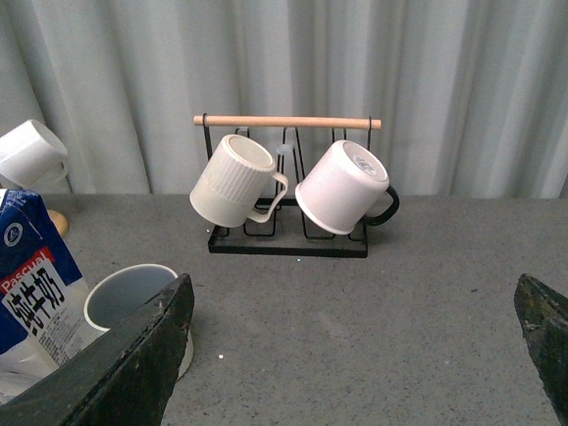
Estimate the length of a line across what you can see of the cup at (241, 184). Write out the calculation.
Physical span: about 11.4 cm
Endpoints: (217, 224), (264, 149)
Span in the image = sqrt((264 - 217)^2 + (224 - 149)^2) = 89 px
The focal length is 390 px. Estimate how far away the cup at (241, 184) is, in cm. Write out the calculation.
Distance from the camera = focal length * physical span / span in the image = 390 * 11.4 / 89 = 50.0 cm
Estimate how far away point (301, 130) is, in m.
0.564
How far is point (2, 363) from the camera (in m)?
0.281
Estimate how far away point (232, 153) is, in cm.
46.3
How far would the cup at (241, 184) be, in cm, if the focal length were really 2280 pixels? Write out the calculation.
Distance from the camera = focal length * physical span / span in the image = 2280 * 11.4 / 89 = 292.0 cm
